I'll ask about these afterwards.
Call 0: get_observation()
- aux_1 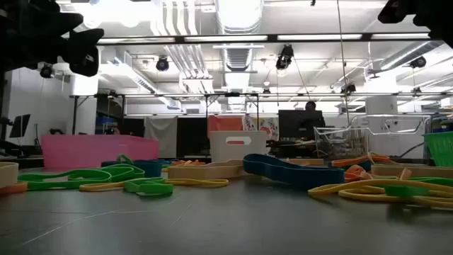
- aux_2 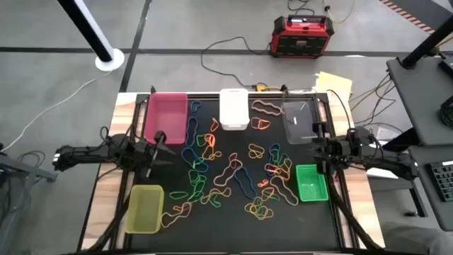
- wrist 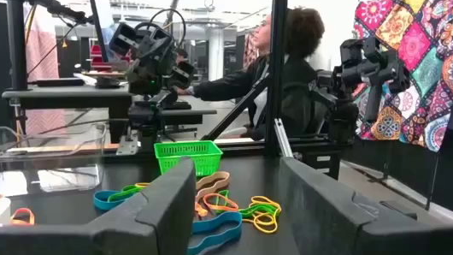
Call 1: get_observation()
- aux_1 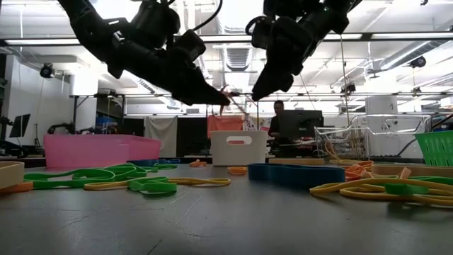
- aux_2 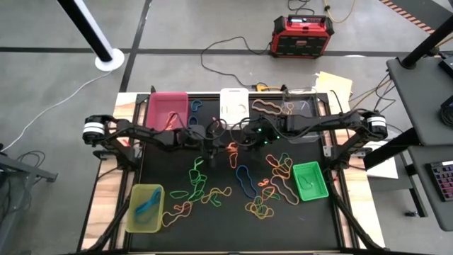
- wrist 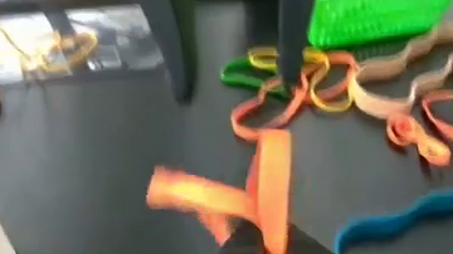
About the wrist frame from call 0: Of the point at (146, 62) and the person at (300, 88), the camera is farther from the person at (300, 88).
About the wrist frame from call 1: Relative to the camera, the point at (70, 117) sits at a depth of 13.7 inches.
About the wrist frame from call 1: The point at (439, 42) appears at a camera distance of 15.2 inches.
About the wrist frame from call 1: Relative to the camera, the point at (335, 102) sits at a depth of 13.1 inches.
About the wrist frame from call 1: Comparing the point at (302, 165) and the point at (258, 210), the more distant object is the point at (302, 165).
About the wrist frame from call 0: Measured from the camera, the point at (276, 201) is 21.0 inches away.
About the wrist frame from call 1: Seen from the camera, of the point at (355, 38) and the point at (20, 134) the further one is the point at (355, 38).
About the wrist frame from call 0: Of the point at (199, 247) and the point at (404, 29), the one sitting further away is the point at (404, 29).
